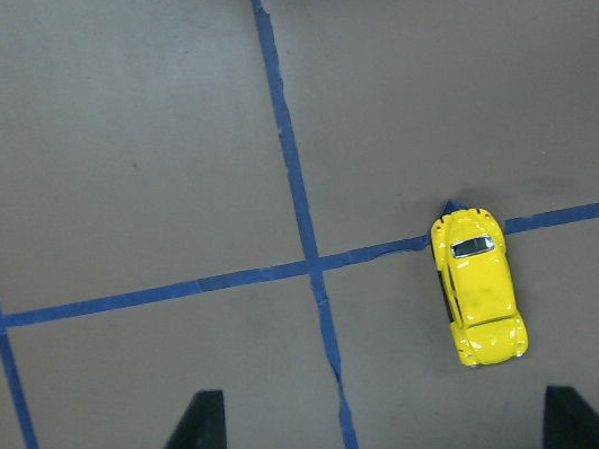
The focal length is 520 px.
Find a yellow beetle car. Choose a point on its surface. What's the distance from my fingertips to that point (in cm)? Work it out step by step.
Where the fingertips would meet: at (382, 404), depth ~ 16.0 cm
Yellow beetle car: at (490, 335), depth ~ 34.0 cm
Ahead = object depth - fingertip depth = 34.0 - 16.0 = 18.0 cm
Right of the fingertips ~ 8.2 cm
Down from the fingertips ~ 2.3 cm
Distance = sqrt(ahead**2 + right**2 + down**2) = sqrt(18.0**2 + 8.2**2 + 2.3**2) = 19.9 cm
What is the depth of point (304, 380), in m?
0.380
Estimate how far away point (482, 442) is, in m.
0.379
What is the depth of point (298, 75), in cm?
35.5
